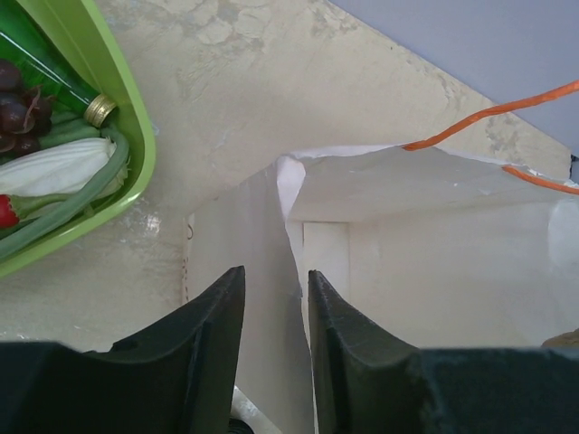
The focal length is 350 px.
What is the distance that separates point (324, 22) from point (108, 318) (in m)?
0.433

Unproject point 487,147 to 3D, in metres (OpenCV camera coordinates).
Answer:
(0.322, -0.121, 0.587)

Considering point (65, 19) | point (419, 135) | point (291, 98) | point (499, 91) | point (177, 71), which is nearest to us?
point (65, 19)

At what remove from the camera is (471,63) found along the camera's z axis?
52.8 cm

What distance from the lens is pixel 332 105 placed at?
457 millimetres

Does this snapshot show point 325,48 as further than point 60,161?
Yes

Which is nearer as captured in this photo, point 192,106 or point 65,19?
point 65,19

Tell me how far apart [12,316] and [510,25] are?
0.637 metres

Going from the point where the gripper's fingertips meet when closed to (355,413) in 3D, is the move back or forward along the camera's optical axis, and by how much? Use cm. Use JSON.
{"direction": "back", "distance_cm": 9.2}

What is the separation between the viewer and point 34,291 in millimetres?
309

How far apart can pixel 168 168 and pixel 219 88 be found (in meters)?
0.109

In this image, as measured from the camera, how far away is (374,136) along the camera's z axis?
1.586 ft

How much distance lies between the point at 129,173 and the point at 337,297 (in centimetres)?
25.8

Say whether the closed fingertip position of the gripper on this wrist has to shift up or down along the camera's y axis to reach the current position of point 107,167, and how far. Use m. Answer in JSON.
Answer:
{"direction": "up", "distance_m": 0.063}

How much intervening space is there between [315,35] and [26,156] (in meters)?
0.351

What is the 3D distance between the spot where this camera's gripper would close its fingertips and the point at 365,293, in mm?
308

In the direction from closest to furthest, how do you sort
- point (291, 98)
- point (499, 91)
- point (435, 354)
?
point (435, 354)
point (291, 98)
point (499, 91)

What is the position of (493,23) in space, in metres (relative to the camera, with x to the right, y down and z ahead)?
(0.256, -0.254, 0.451)

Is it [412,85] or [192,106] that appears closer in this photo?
[192,106]

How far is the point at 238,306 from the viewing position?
0.125 meters

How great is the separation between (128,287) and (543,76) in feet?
2.074

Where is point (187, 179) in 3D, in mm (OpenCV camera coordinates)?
(-114, -43, 372)

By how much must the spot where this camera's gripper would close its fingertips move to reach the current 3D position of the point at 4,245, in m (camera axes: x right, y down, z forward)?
(-0.174, -0.008, 0.071)

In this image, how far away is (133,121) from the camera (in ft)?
0.951

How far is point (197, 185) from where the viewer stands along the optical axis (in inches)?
14.85

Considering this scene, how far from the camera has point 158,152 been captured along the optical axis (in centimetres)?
36.2

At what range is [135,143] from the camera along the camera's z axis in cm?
30.0
